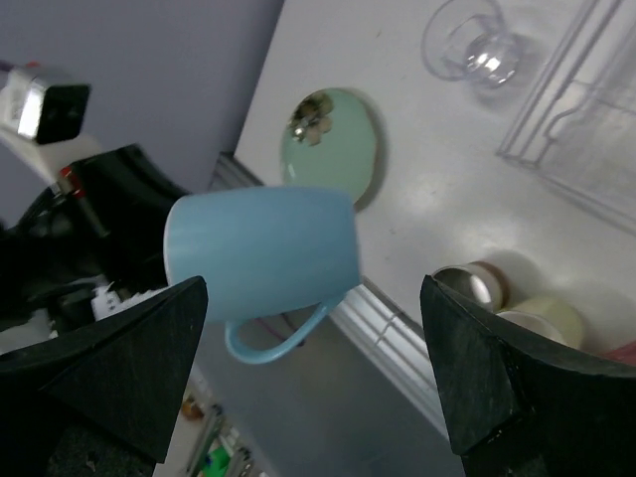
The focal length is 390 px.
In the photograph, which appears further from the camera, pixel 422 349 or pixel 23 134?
pixel 422 349

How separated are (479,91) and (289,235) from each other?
1.209ft

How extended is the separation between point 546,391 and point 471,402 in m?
0.04

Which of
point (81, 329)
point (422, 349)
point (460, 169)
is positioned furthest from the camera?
point (422, 349)

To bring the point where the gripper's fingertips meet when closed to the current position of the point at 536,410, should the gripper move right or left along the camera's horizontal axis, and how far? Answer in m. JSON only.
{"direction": "right", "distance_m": 0.041}

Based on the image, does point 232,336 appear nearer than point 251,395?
Yes

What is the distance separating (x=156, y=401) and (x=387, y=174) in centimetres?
49.7

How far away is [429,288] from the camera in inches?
5.28

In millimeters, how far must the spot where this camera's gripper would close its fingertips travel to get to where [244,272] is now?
77

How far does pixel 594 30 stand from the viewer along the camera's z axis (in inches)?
15.31

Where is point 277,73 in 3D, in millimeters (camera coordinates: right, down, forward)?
(-87, -293, 699)

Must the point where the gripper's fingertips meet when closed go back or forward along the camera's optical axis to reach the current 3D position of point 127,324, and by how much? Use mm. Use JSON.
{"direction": "back", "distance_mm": 54}

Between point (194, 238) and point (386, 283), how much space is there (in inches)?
15.97

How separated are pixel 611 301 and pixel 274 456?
674 millimetres

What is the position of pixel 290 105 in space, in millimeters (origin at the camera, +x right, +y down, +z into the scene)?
(-62, -229, 684)

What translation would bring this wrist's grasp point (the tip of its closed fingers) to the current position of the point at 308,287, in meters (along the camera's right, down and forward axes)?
(-0.005, 0.011, 0.077)

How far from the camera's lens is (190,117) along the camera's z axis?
2.386 feet

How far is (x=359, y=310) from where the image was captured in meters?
0.61

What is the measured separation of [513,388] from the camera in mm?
73

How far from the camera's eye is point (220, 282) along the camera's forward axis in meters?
0.21

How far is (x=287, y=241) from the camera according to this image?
0.710 feet

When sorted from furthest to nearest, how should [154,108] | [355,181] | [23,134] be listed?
[154,108] → [355,181] → [23,134]

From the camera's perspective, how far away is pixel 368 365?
0.61m

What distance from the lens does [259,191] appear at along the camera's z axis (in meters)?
0.23

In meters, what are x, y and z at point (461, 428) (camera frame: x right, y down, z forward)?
(0.036, 0.051, 0.102)

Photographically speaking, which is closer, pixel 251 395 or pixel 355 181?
pixel 355 181

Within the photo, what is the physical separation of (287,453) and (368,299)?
39.0 cm
